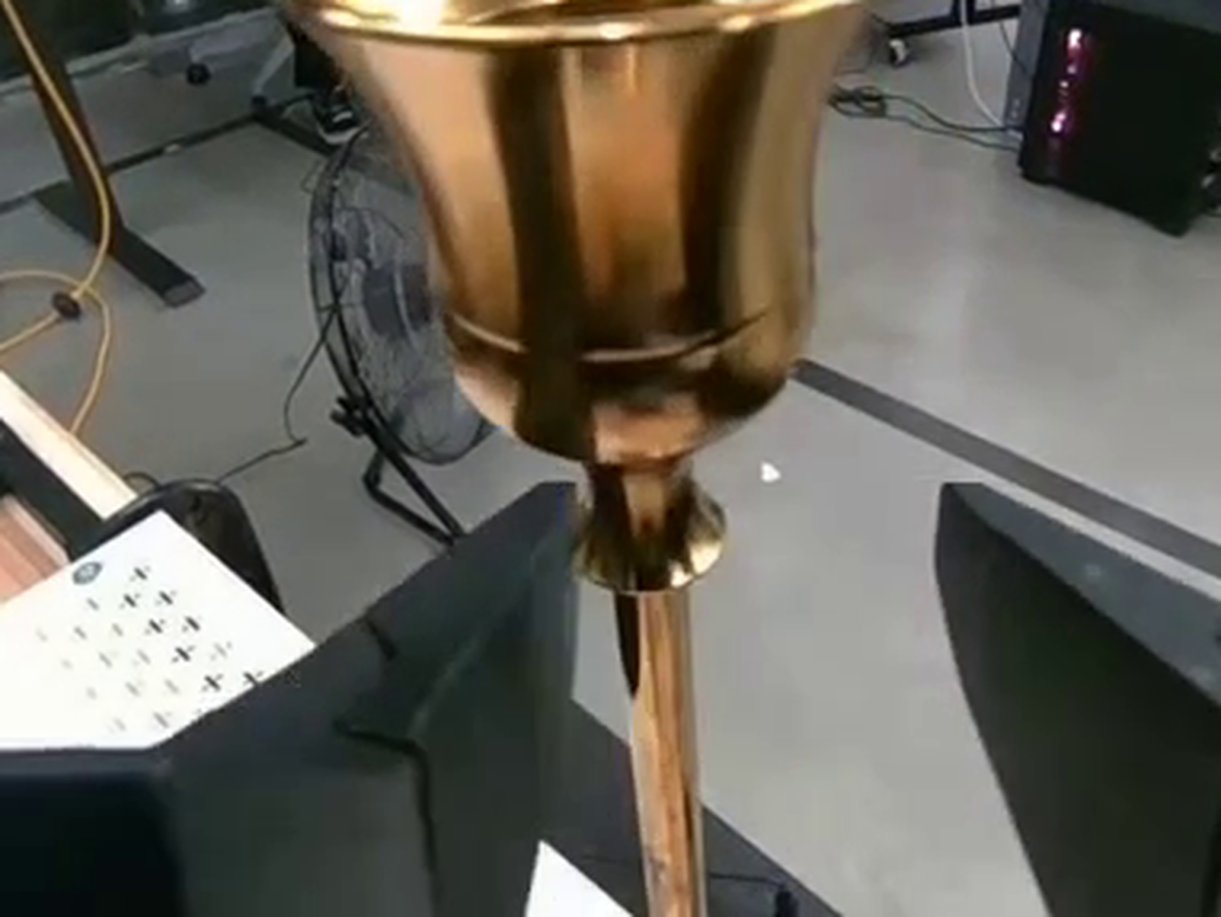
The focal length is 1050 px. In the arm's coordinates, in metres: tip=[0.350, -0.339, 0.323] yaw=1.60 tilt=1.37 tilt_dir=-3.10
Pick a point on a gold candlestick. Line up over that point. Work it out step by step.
Gold candlestick: pixel (612, 282)
Going straight down, the gripper lands at: (783, 522)
Gap right in the image ≈ -0.015 m
Gap up in the image ≈ -0.008 m (measured parallel to the ground, though from here the point appears above the landing spot)
Image right, in the arm's axes = (cos(yaw), sin(yaw)) = (cos(1.60), sin(1.60)) = (-0.029, 1.000)
Image up, in the arm's axes = (-sin(yaw), cos(yaw)) = (-1.000, -0.029)
Move = gap right × image right + gap up × image up = -0.015 × (-0.029, 1.000) + (-0.008) × (-1.000, -0.029) = (0.008, -0.015) m
New position = tip + move = (0.350, -0.339) + (0.008, -0.015) = (0.358, -0.354) m
Distance to move = √(0.008² + (-0.015)²) = 0.017 m
Already lined up (within 0.02 m)? 0.017 < 0.02, so yes
